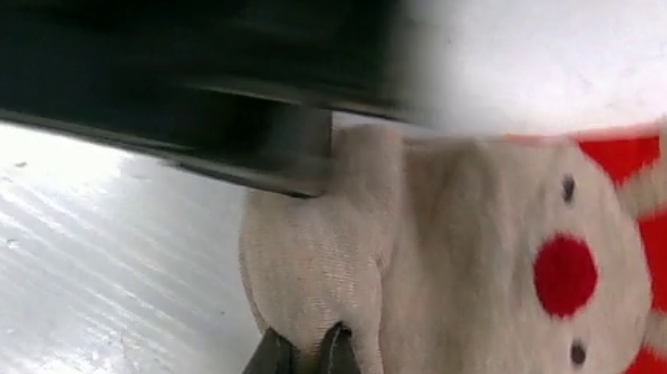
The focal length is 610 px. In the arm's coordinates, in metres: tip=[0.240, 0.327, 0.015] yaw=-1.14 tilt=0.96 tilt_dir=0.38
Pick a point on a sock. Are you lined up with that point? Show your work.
Sock: pixel (537, 291)
Where the gripper would land if it went straight down: (308, 342)
Offset right in the image ≈ 0.057 m
Offset up in the image ≈ 0.014 m
Image right, in the arm's axes = (cos(yaw), sin(yaw)) = (cos(-1.14), sin(-1.14)) = (0.418, -0.909)
Image up, in the arm's axes = (-sin(yaw), cos(yaw)) = (0.909, 0.418)
Move = offset right * image right + offset up * image up = 0.057 * (0.418, -0.909) + 0.014 * (0.909, 0.418) = (0.037, -0.046) m
Target = tip + move = (0.240, 0.327) + (0.037, -0.046) = (0.277, 0.281) m
Distance to move = sqrt(0.037^2 + (-0.046)^2) = 0.059 m
Lined up (within 0.02 m)? 0.059 >= 0.02, so no
